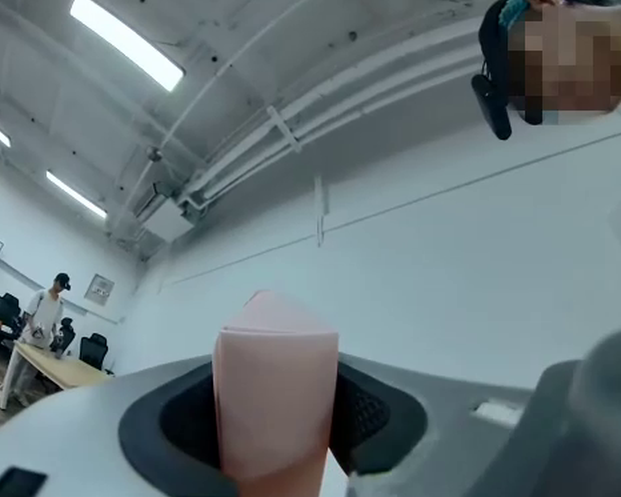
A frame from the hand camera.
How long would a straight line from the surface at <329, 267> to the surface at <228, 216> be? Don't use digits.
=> one hundred seventy-six centimetres
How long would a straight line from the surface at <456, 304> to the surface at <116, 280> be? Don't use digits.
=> five hundred thirty-eight centimetres
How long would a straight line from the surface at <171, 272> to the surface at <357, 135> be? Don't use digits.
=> three hundred five centimetres
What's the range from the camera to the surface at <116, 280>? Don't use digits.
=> three hundred fifteen centimetres
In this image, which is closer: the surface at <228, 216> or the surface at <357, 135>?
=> the surface at <357, 135>
